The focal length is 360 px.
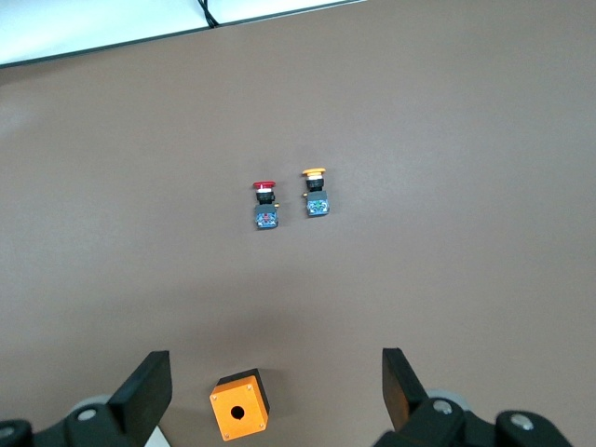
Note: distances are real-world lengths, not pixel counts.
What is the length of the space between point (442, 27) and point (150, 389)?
683mm

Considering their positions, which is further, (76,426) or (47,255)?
(47,255)

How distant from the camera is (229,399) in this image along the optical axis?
56.3 cm

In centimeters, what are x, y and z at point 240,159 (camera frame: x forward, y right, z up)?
(62.1, -10.3, 11.2)

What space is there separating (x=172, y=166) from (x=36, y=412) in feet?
1.648

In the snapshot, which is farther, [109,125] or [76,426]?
[109,125]

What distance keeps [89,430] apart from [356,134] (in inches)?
22.73

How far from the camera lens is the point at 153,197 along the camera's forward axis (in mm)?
627

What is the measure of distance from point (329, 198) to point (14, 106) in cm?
58.0

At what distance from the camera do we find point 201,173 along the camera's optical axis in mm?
623

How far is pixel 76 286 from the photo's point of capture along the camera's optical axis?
633mm

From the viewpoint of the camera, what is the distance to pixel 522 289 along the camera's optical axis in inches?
23.86

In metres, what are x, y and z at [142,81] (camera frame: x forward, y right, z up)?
(0.624, -0.276, 0.250)

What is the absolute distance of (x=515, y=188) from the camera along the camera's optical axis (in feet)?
1.982

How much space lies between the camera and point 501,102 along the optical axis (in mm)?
603

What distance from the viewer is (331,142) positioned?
614mm

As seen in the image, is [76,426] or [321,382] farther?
[321,382]

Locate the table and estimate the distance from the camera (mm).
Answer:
[277, 368], 624 mm
